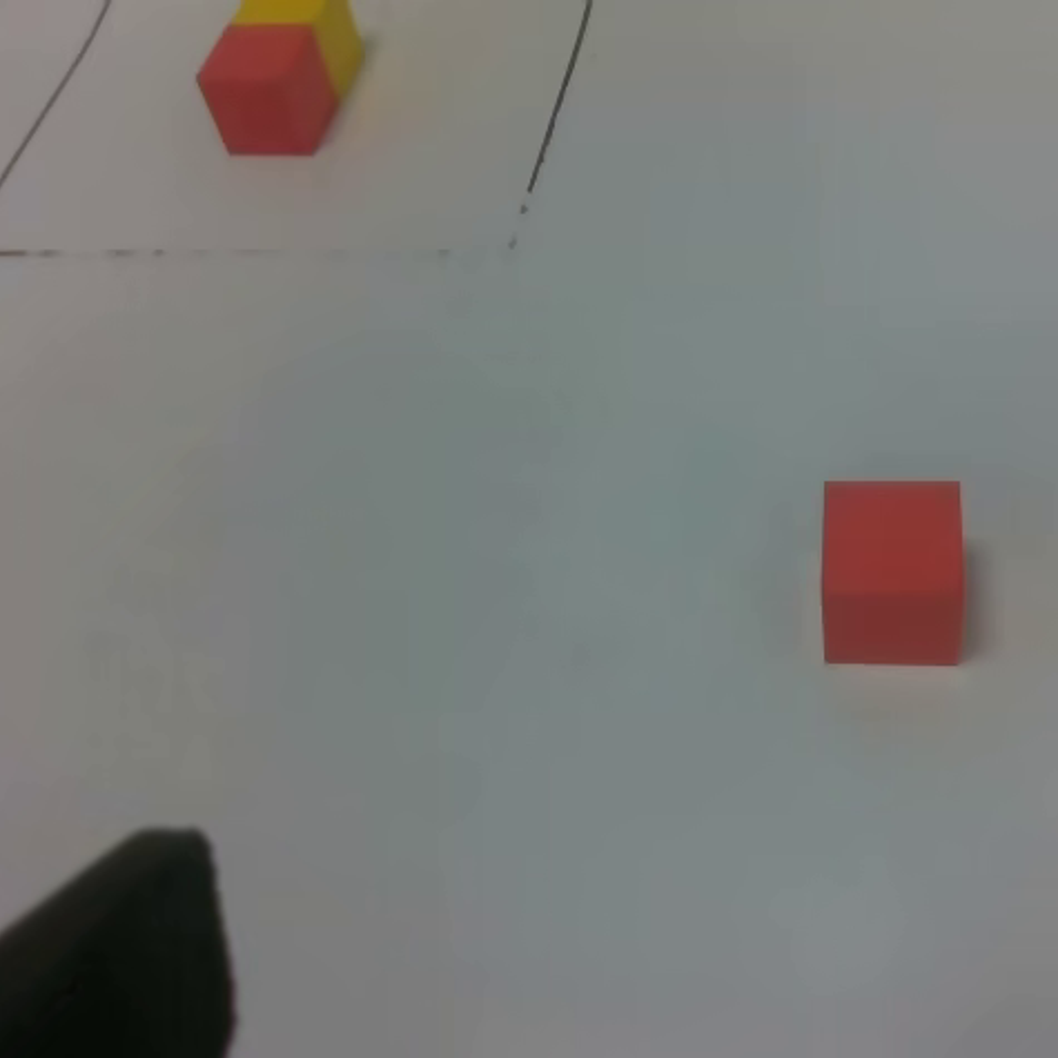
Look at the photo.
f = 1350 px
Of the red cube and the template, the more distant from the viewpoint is the template.
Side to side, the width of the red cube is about 4cm.
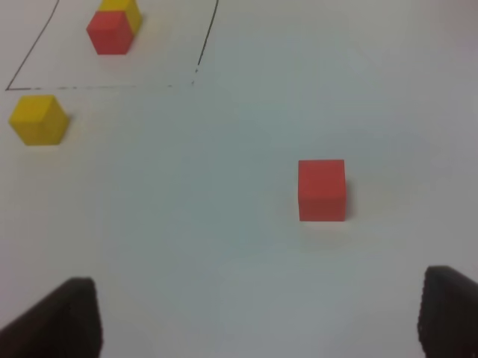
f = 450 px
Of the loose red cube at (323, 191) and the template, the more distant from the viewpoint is the template.
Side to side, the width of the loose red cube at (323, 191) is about 4cm.
